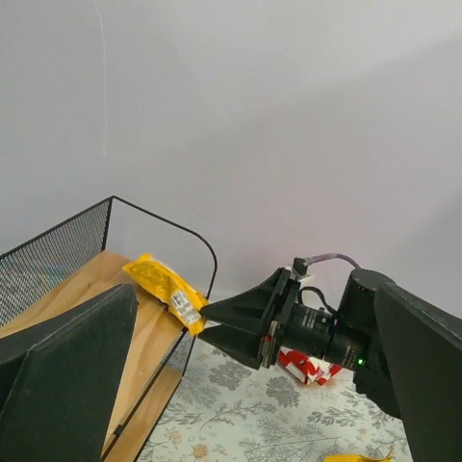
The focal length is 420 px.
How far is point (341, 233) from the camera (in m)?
0.83
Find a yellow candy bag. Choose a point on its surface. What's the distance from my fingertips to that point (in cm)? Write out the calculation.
Where the fingertips would meet: pixel (257, 287), depth ≈ 14.9 cm
Yellow candy bag: pixel (152, 274), depth ≈ 49.5 cm
Forward = object depth − fingertip depth = 49.5 − 14.9 = 34.6 cm
Right of the fingertips ≈ -13.1 cm
Down from the fingertips ≈ 2.8 cm
Straight-line distance = √(forward² + right² + down²) = √(34.6² + (-13.1)² + 2.8²) = 37.1 cm
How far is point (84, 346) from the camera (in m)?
0.10
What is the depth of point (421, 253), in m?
0.89
